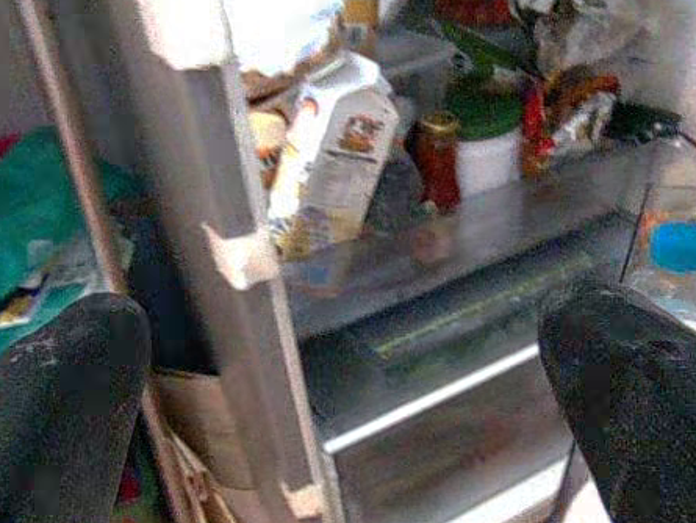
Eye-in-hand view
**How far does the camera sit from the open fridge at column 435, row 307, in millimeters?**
714

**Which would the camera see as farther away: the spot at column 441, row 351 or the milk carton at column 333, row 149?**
spot at column 441, row 351

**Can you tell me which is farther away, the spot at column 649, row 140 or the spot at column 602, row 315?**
spot at column 649, row 140

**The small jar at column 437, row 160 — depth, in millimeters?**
653

